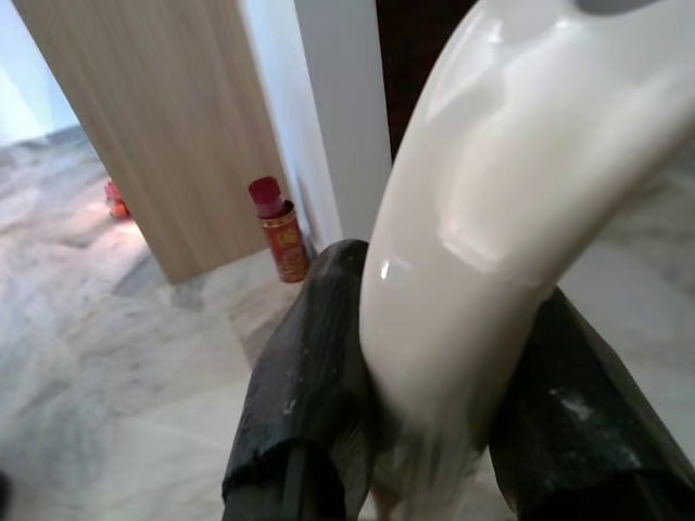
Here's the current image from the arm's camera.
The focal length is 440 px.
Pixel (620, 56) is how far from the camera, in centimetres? 6.2 cm
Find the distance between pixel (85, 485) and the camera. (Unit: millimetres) 905 mm
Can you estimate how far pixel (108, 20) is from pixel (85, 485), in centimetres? 98.2 cm
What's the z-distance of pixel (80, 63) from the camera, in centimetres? 97.0 cm
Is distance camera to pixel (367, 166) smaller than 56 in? yes
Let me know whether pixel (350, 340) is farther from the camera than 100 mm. no
